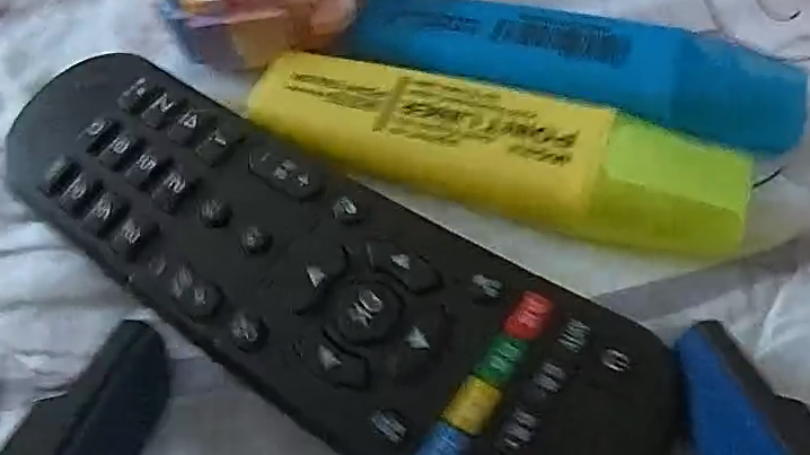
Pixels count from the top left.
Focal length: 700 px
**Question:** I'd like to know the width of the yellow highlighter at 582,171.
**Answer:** 2.4 centimeters

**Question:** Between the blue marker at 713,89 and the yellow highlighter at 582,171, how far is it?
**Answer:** 3.3 centimeters

